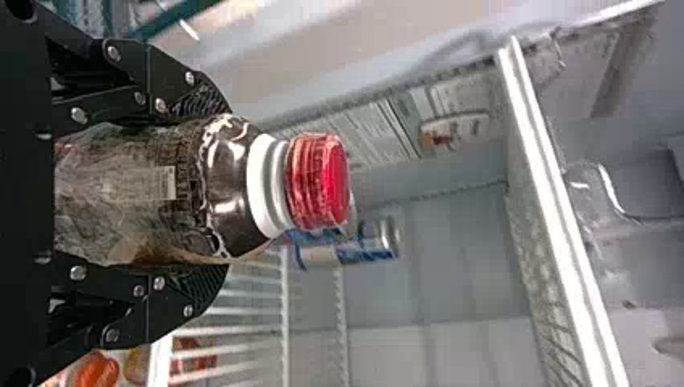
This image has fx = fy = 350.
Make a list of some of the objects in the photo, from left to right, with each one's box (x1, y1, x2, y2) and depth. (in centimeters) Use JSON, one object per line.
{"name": "silver blue can", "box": [295, 216, 400, 269], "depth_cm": 41.2}
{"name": "white wire rack", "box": [497, 39, 629, 387], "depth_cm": 16.8}

